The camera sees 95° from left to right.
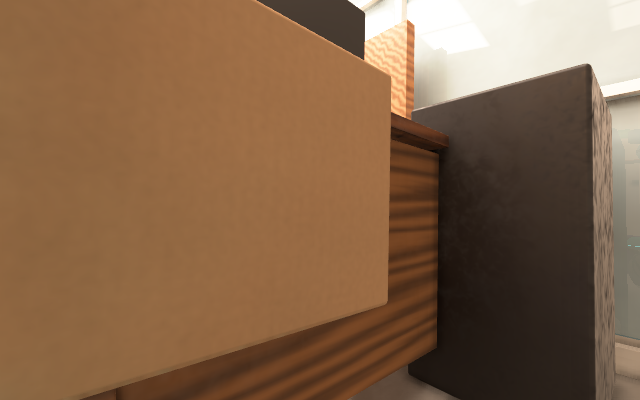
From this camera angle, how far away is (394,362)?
72.1 cm

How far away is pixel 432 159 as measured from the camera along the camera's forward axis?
0.860m

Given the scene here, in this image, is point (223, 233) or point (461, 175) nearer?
point (223, 233)

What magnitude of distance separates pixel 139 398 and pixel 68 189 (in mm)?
365

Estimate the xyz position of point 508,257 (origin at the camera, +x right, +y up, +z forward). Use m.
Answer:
(0.470, -0.143, 0.737)

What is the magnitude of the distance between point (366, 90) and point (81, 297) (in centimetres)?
23.7

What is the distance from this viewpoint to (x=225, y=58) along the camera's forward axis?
6.79 inches

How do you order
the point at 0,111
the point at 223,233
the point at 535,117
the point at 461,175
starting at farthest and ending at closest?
1. the point at 461,175
2. the point at 535,117
3. the point at 223,233
4. the point at 0,111

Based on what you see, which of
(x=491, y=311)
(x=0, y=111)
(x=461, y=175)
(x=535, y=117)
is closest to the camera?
(x=0, y=111)

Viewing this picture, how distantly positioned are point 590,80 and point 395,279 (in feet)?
2.011

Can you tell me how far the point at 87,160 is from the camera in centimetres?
13.0

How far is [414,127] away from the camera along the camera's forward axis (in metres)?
0.741

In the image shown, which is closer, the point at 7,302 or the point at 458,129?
the point at 7,302

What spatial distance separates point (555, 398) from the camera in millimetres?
656

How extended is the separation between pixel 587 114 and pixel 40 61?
0.875 m

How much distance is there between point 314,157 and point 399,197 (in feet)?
1.862

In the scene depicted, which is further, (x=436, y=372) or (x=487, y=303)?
(x=436, y=372)

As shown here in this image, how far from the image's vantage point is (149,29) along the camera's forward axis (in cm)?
14.7

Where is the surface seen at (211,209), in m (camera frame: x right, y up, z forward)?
(-0.061, -0.005, 0.166)

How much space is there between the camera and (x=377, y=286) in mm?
264

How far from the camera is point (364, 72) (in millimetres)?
256

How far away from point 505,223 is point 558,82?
1.132 ft

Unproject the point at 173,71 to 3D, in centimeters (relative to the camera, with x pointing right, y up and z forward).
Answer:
(-7.6, 6.7, 15.4)
